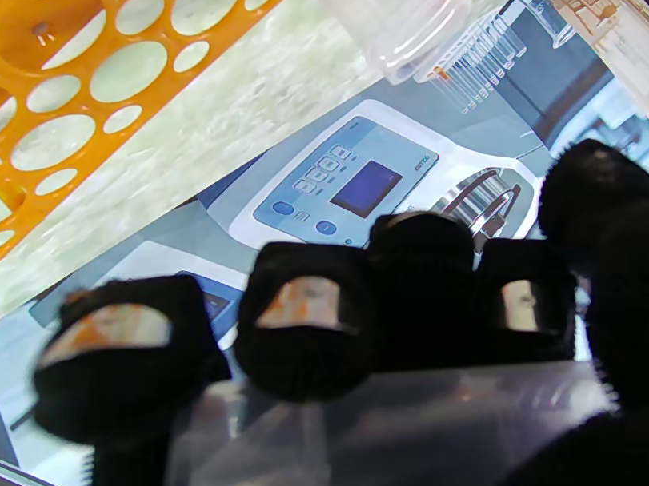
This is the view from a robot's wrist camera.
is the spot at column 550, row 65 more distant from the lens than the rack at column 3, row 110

Yep

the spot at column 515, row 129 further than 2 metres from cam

Nope

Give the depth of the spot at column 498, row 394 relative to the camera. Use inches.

2.9 inches

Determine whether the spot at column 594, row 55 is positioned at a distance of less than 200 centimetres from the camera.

Yep

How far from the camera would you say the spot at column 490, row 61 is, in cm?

108.2 centimetres

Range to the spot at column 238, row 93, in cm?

36.5 centimetres

